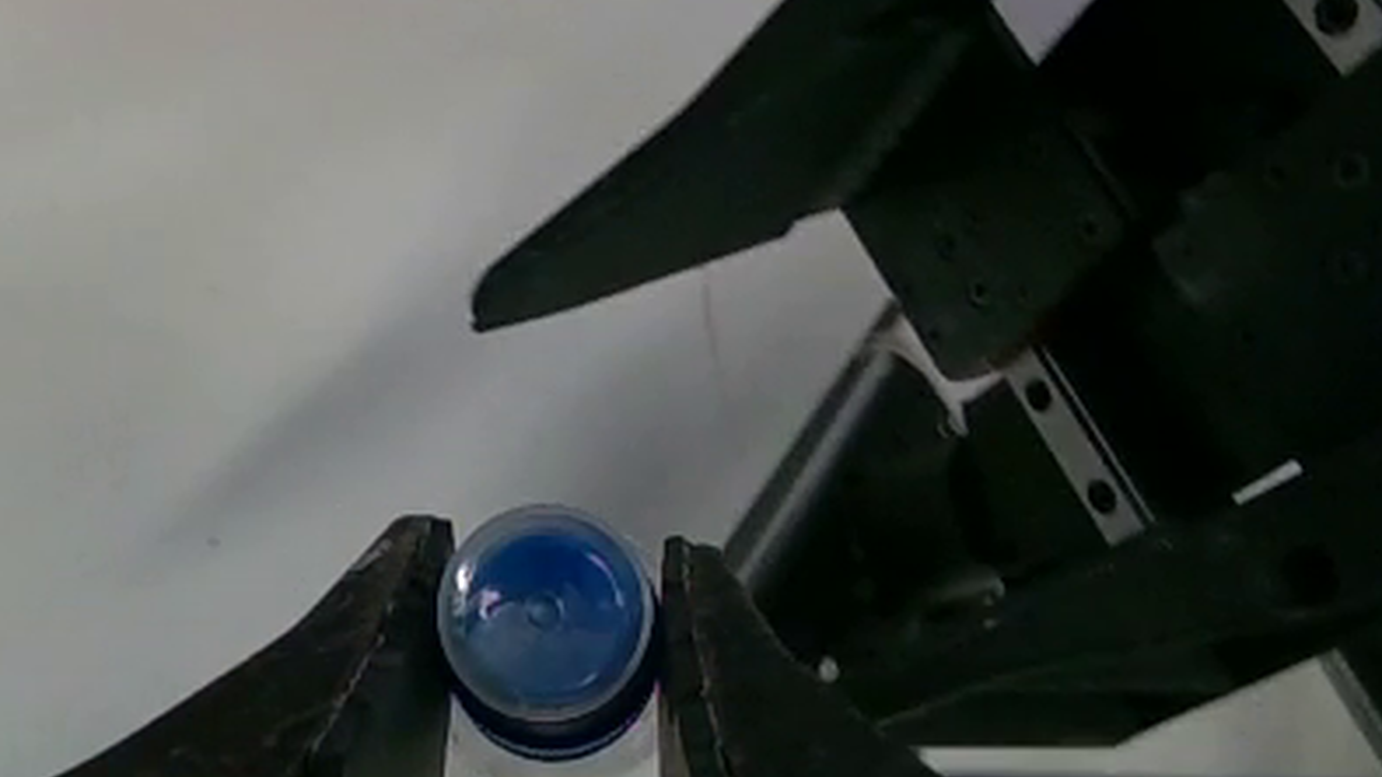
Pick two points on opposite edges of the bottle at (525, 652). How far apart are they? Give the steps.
Physical span ≈ 1.7 cm
Edges: (446, 652), (656, 652)
Span in pixels = 656 − 446 = 210 px
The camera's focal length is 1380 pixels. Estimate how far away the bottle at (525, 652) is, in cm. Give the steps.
Distance = focal length × physical span ÷ span in pixels = 1380 × 1.7 ÷ 210 = 11.2 cm
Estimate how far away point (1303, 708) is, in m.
0.847
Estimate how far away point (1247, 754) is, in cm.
77.9
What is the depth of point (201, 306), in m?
0.420
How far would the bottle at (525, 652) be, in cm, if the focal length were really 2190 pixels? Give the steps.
Distance = focal length × physical span ÷ span in pixels = 2190 × 1.7 ÷ 210 = 17.7 cm
